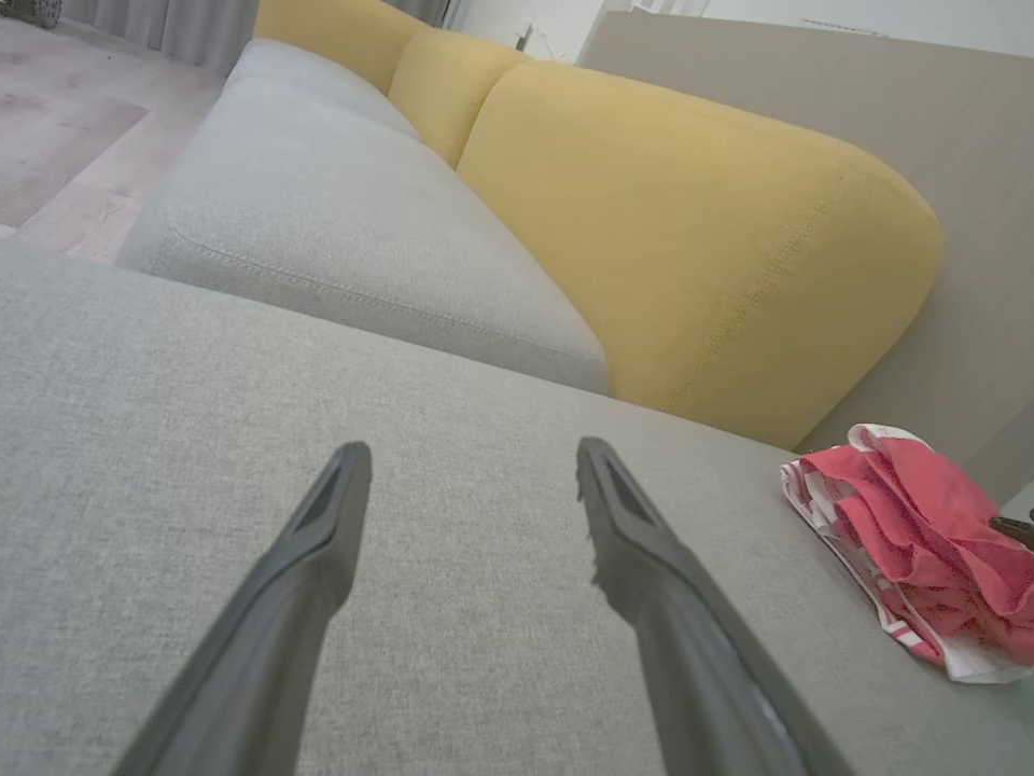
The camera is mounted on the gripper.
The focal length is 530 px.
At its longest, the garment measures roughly 0.193 m.
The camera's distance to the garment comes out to 0.311 m.
